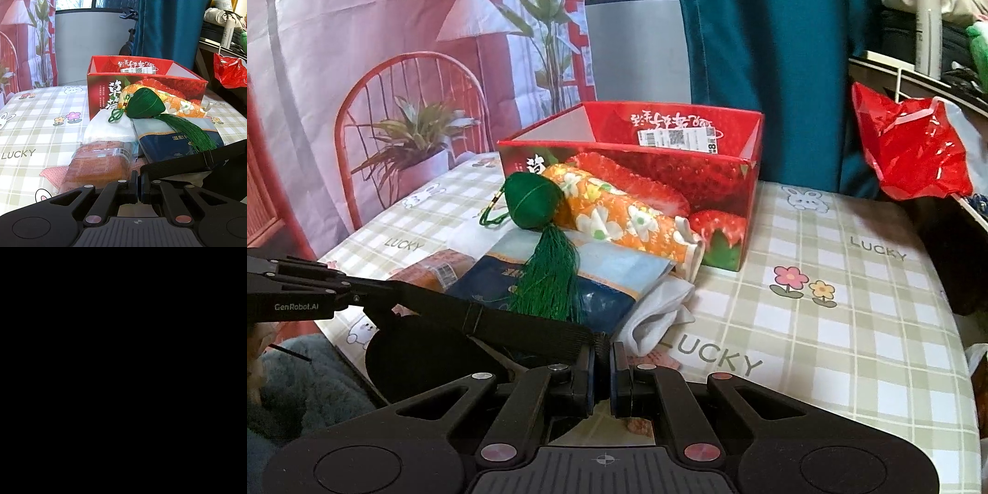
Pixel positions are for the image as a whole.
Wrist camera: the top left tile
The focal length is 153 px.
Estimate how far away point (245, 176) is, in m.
0.185
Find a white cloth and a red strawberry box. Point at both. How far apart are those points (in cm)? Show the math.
White cloth: at (108, 129), depth ≈ 26.2 cm
Red strawberry box: at (147, 81), depth ≈ 32.8 cm
Gap in the image plane ≈ 13.2 cm
Depth gap = 32.8 − 26.2 = 6.6 cm
Straight-line distance = √(gap in the image plane² + depth gap²) = √(13.2² + 6.6²) = 14.8 cm
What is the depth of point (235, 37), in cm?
54.4
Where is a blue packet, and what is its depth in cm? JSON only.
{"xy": [173, 143], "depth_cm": 23.4}
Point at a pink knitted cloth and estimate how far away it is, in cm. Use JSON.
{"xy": [53, 174], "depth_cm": 22.1}
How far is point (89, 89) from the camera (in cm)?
31.0
